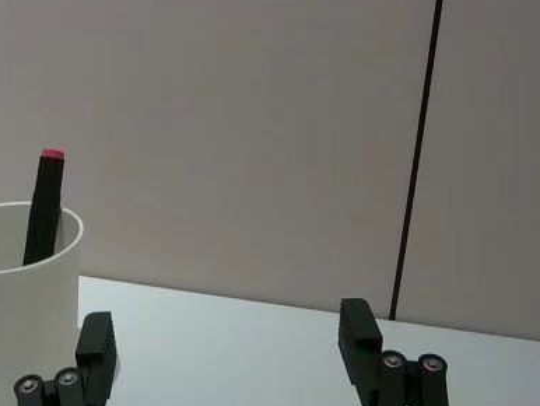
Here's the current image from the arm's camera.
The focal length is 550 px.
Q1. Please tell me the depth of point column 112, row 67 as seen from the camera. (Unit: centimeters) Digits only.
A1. 40.4

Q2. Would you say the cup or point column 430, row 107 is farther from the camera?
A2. point column 430, row 107

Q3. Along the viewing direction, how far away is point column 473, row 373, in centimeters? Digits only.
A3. 39.6

